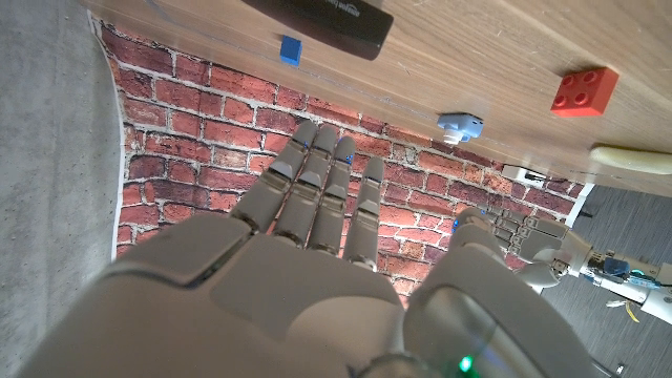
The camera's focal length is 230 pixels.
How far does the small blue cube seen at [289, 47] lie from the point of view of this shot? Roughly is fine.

33 cm.

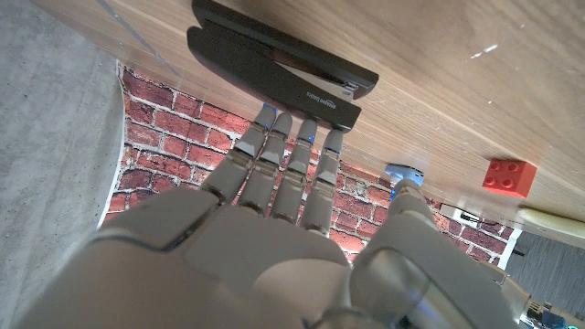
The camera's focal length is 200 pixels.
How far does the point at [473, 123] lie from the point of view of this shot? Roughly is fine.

18 cm.

